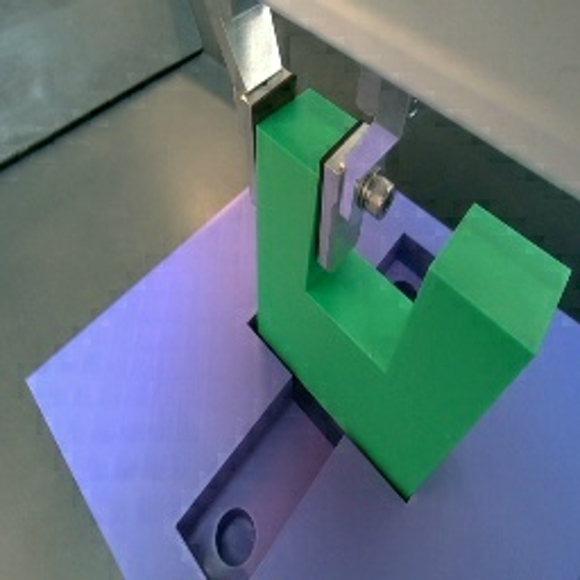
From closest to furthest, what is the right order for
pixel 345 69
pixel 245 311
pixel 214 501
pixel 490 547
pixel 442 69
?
pixel 442 69 < pixel 490 547 < pixel 214 501 < pixel 245 311 < pixel 345 69

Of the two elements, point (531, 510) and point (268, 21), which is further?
point (531, 510)

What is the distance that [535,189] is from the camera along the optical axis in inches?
9.85

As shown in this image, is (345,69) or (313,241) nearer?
(313,241)

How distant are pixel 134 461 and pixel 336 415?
97 mm

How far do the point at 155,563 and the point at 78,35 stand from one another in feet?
1.321

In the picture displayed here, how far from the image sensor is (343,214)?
11.8 cm

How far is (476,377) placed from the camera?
0.102 metres

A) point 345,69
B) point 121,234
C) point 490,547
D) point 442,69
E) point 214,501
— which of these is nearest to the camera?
point 442,69

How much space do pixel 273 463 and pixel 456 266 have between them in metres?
0.123

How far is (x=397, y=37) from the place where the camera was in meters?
0.071

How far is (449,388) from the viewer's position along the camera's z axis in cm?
11.2

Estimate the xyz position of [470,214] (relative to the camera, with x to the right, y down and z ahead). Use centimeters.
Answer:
(5.8, -1.8, 10.9)

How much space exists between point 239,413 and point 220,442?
1.4 cm

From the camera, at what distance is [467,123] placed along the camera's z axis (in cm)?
6.9

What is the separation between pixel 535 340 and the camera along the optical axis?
0.287 feet

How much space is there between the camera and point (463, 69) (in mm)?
66

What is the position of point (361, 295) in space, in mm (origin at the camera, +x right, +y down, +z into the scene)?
(33, 2, 149)

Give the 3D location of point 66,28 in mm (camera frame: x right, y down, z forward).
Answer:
(-227, -206, 367)

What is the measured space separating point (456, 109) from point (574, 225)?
0.778ft

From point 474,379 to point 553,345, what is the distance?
13.2cm

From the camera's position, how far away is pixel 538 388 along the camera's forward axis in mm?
183
